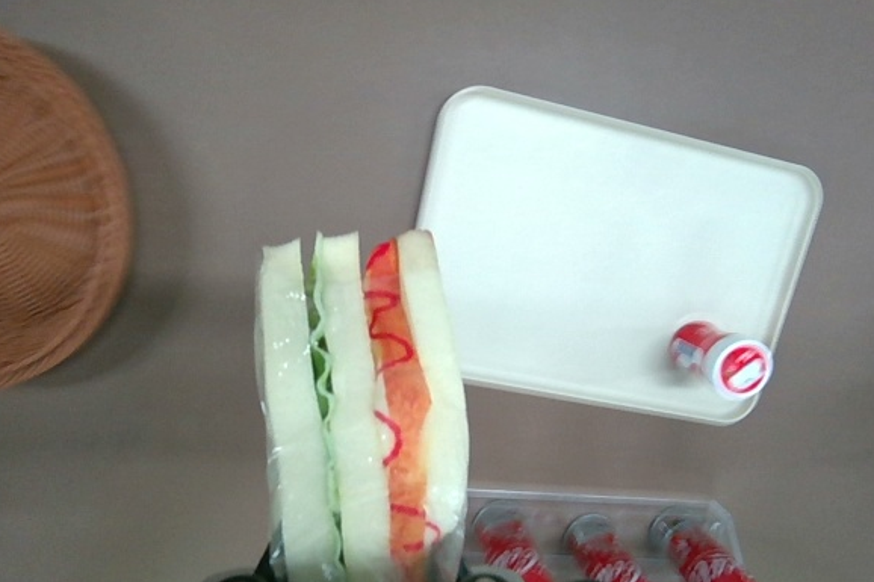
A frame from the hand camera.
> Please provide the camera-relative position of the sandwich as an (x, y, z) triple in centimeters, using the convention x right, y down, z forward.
(-1.8, 2.9, 12.0)
